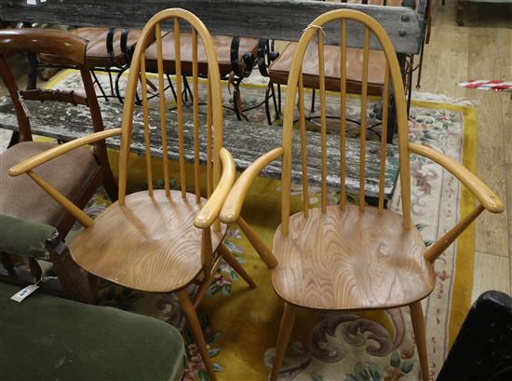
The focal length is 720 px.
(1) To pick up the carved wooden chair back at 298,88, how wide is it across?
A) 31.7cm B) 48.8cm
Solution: A)
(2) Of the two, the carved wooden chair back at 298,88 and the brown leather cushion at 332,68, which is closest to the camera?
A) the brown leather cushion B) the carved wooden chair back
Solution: B)
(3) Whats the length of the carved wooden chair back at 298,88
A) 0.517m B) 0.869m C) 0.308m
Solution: A)
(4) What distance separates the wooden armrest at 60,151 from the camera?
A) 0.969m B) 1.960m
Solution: B)
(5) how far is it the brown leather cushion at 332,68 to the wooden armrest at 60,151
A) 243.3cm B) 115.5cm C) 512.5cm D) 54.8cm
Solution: B)
